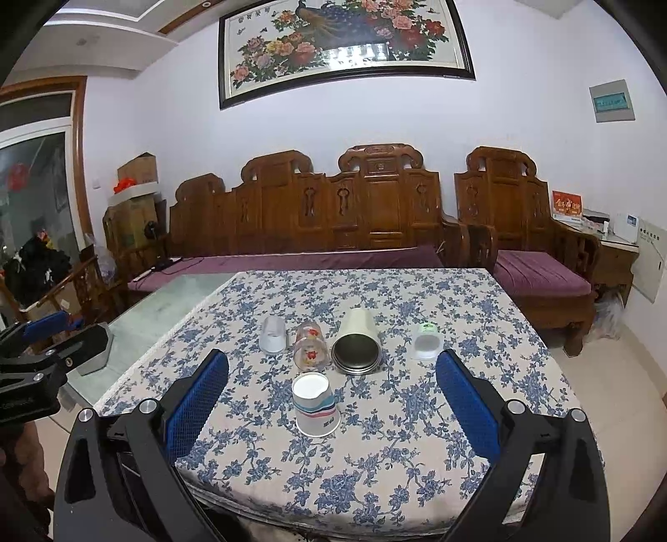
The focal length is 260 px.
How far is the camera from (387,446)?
0.309 m

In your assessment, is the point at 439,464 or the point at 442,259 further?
the point at 442,259

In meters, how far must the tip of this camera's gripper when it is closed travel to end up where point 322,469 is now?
0.271

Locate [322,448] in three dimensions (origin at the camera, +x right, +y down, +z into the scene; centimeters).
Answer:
(-1.4, 24.4, 31.8)

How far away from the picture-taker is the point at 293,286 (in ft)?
2.853

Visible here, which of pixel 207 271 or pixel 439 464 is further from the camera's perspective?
pixel 207 271

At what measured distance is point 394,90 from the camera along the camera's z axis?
1265 millimetres

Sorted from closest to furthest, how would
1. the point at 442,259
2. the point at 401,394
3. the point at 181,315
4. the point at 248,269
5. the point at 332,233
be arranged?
1. the point at 401,394
2. the point at 181,315
3. the point at 442,259
4. the point at 248,269
5. the point at 332,233

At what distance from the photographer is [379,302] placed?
28.02 inches

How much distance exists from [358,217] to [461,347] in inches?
46.97

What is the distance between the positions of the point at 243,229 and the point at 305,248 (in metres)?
0.495

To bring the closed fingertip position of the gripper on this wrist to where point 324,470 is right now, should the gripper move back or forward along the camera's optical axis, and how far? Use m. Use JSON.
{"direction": "forward", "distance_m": 0.155}

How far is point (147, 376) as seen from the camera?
453mm

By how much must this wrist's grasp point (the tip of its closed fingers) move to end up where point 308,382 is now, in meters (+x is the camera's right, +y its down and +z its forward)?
(-0.034, 0.107, 0.216)

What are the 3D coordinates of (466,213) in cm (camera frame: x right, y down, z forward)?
(83.3, -41.9, 139.3)

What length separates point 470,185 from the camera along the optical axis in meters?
1.344

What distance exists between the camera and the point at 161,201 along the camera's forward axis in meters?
1.924

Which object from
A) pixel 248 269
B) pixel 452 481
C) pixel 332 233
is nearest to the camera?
pixel 452 481

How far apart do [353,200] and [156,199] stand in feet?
6.045

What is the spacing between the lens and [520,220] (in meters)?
1.283

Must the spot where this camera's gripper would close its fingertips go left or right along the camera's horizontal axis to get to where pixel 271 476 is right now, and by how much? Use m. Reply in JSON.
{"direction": "left", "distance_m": 0.085}

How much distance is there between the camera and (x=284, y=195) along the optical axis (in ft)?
5.342

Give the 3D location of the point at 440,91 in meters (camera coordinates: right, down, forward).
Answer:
(0.694, -1.203, 1.194)

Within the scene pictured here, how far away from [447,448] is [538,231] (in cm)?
161.7

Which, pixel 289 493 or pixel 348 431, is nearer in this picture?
pixel 289 493

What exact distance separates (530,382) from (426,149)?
4.764 ft

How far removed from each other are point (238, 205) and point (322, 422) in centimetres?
171.0
